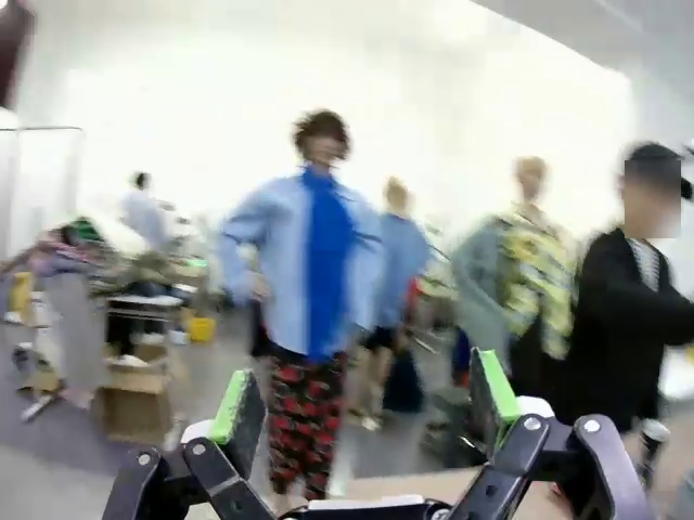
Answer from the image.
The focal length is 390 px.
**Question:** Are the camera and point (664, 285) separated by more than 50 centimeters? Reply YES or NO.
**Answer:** YES.

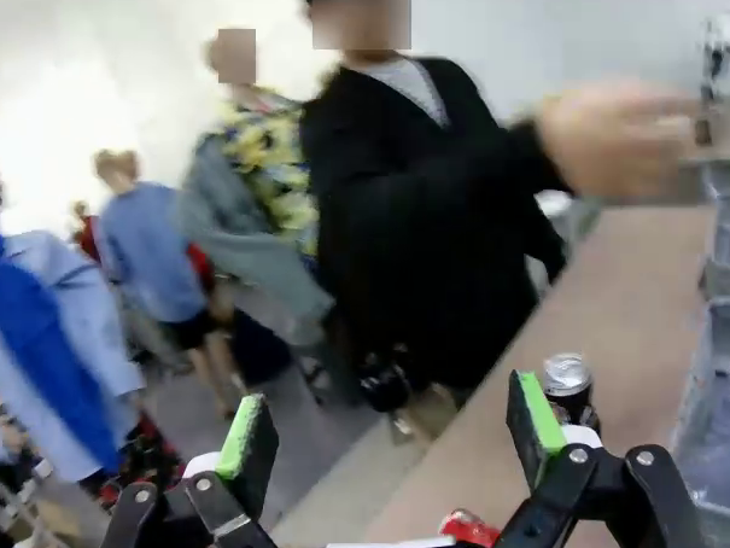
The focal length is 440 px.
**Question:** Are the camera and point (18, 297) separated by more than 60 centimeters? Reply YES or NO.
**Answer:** YES.

